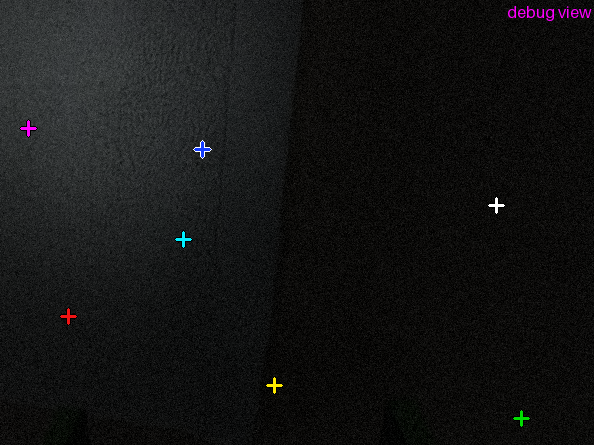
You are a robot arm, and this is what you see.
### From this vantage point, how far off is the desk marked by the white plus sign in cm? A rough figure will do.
15 centimeters

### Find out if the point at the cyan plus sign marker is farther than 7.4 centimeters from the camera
yes

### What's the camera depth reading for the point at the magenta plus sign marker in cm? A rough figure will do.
14 centimeters

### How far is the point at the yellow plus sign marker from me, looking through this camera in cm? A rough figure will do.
16 centimeters

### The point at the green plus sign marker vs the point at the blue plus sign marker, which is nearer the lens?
the point at the blue plus sign marker

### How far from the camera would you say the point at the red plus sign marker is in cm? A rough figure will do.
16 centimeters

